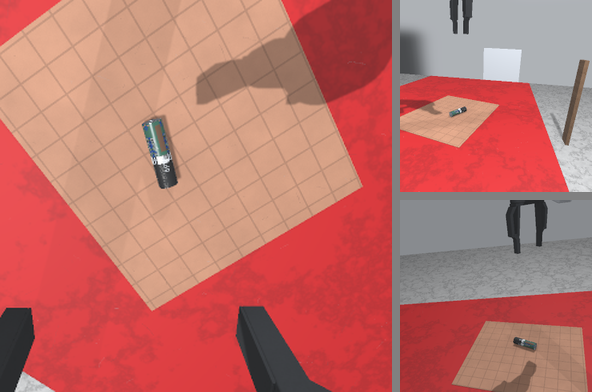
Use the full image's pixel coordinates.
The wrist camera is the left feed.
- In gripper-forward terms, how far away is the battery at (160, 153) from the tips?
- Roughly 27.2 centimetres
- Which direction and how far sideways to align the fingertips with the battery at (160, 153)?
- Right 2.4 centimetres
